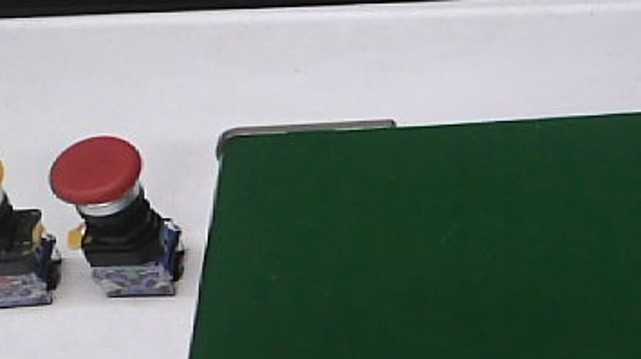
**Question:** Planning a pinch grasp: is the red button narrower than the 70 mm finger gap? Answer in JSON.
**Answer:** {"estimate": true}

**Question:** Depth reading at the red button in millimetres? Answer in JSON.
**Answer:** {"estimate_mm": 376}

